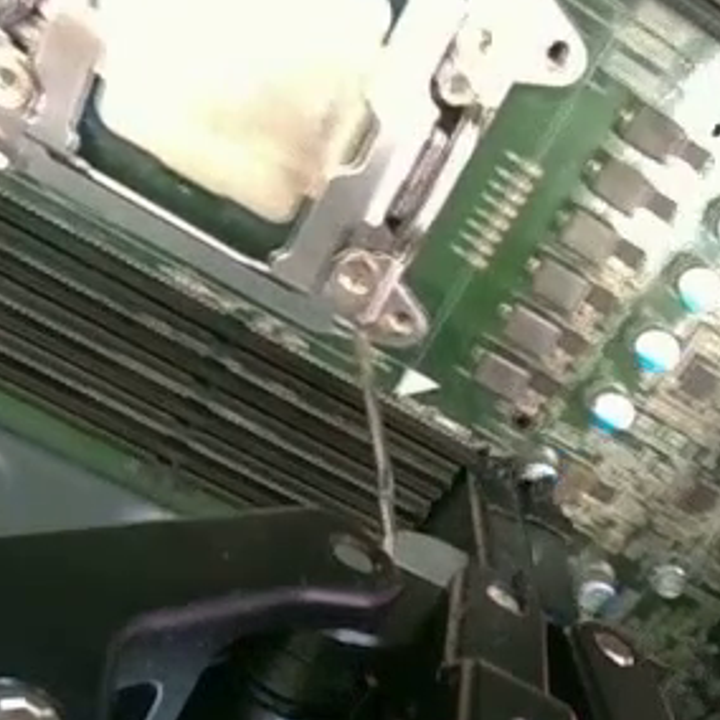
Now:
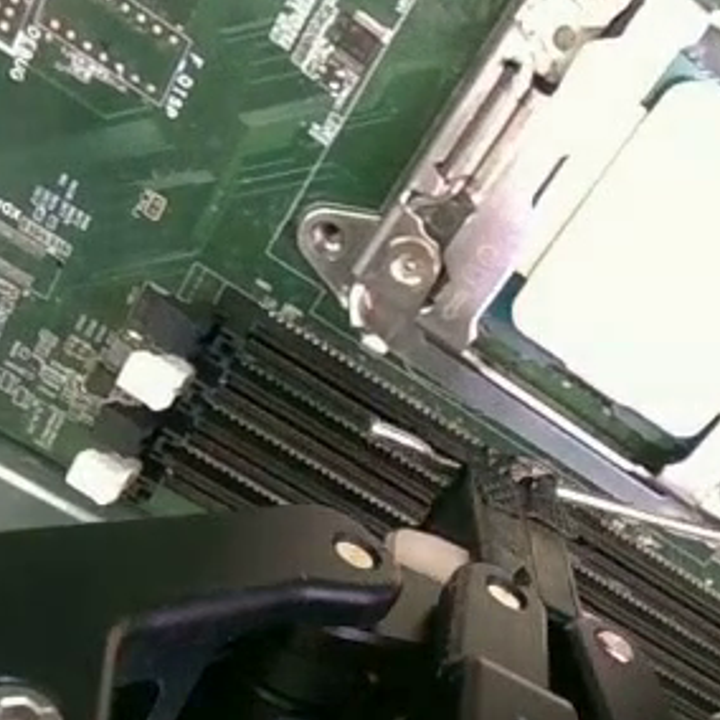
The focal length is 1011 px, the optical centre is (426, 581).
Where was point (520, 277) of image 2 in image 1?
[100, 78]
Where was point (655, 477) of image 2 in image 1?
[271, 269]
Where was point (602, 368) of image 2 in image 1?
[188, 159]
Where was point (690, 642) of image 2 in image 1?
[359, 441]
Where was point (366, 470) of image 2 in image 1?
[36, 293]
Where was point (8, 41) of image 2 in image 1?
out of view
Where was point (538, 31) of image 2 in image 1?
out of view
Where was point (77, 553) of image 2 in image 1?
on the gripper
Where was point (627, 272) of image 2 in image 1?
[188, 65]
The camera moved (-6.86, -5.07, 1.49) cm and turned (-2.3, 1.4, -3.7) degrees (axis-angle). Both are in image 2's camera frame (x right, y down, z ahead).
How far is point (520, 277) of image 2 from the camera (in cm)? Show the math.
Match in image 1: (100, 78)
Lens distortion: small
Corrected for the turn = (100, 78) rotated by (2.3, -1.4, 3.7) degrees = (101, 0)
Parallax in x = 101 - 520 = -419 px
Pixels from centre = 101 - 426 = -325 px
Depth = (focal length × move right - pixels from centre × move ahead) / parallax = (1011 × (-6.86) - (-325) × 1.49) / (-419) = (-6935.46 - (-484.25)) / (-419) = -6451.21 / (-419) = 15.4 cm
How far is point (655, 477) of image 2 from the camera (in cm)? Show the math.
Match in image 1: (271, 269)
Lens distortion: small
Corrected for the turn = (271, 269) rotated by (2.3, -1.4, 3.7) degrees = (266, 212)
Parallax in x = 266 - 655 = -389 px
Pixels from centre = 266 - 426 = -160 px
Depth = (focal length × move right - pixels from centre × move ahead) / parallax = (1011 × (-6.86) - (-160) × 1.49) / (-389) = (-6935.46 - (-238.4)) / (-389) = -6697.06 / (-389) = 17.2 cm
